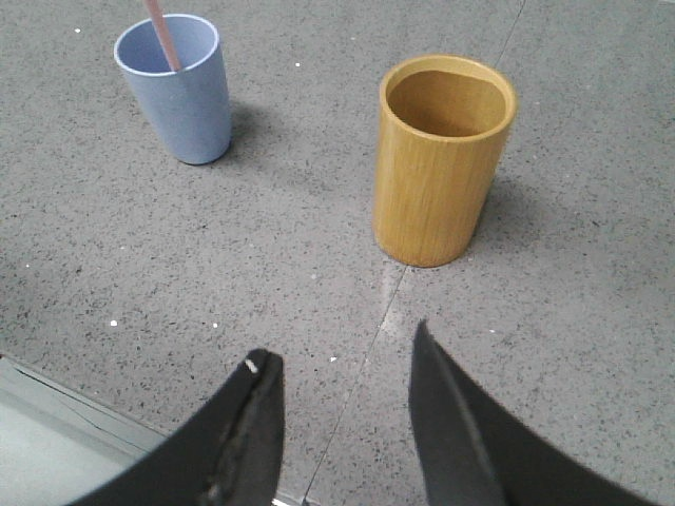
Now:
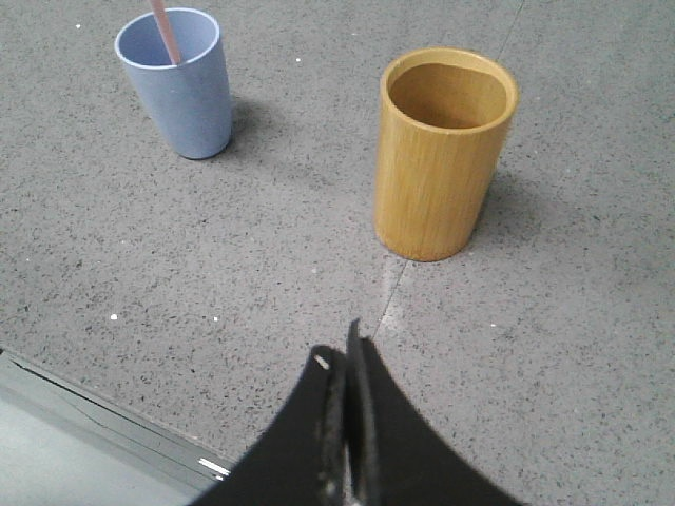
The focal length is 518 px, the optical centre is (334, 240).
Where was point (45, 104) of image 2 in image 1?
[45, 110]
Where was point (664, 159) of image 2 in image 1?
[663, 164]
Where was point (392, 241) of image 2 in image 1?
[392, 247]
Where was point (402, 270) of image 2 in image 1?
[401, 276]
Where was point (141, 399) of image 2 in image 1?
[141, 405]
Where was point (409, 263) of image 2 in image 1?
[408, 268]
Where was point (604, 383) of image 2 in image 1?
[603, 389]
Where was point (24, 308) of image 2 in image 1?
[24, 314]
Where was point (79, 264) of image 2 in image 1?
[79, 270]
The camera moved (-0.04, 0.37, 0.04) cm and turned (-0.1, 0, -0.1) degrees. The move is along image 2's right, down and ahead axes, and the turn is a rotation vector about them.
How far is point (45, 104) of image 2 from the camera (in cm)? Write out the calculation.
Match in image 1: (45, 110)
Lens distortion: small
With the camera's turn undone = (45, 110) rotated by (0.1, 0, 0.1) degrees = (45, 109)
Disparity in y = 109 - 104 = 5 px, too small to triangulate
Depth ≈ 51.6 cm
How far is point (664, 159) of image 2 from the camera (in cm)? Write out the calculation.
Match in image 1: (663, 164)
Lens distortion: small
With the camera's turn undone = (663, 164) rotated by (0.1, 0, 0.1) degrees = (663, 164)
Disparity in y = 164 - 159 = 5 px, too small to triangulate
Depth ≈ 45.2 cm
